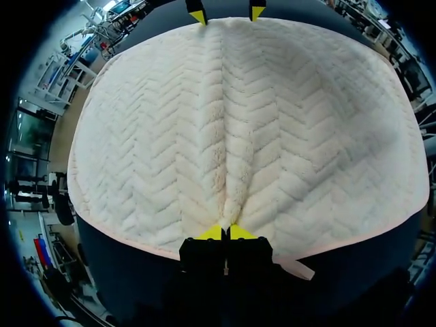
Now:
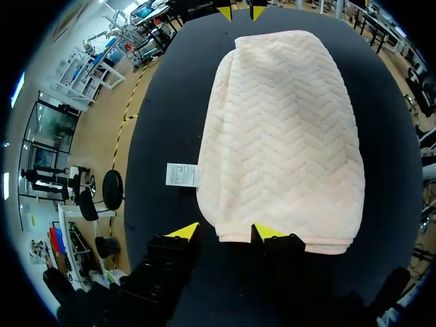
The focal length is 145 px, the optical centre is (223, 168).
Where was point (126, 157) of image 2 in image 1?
hidden
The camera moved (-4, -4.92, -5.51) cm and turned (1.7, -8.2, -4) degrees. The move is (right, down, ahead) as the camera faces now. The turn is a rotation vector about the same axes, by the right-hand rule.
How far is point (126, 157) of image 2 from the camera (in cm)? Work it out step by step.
Same point in image 1: hidden, so can't triangulate
Estimated depth ≈ 127.6 cm
